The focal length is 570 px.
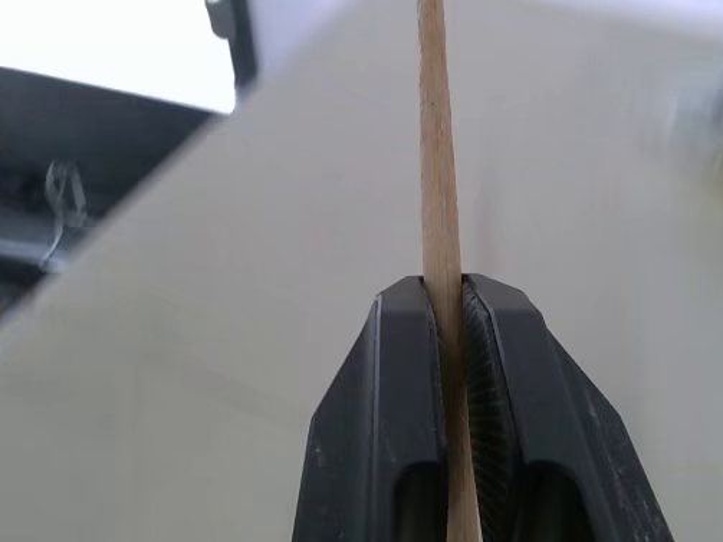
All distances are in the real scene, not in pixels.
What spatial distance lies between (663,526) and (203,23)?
3.275ft

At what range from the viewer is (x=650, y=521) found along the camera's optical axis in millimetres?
56

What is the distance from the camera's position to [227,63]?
0.95 meters

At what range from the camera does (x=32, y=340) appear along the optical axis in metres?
0.21

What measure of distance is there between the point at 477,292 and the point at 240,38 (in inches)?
37.15

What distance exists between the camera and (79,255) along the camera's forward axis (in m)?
0.24

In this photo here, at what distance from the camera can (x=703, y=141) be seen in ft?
0.94

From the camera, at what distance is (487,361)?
0.232ft

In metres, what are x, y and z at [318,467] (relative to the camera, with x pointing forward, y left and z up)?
(0.062, 0.005, -0.021)

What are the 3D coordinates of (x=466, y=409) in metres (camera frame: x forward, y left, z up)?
(0.083, -0.015, -0.020)

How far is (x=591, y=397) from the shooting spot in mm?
66

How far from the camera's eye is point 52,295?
0.23 meters
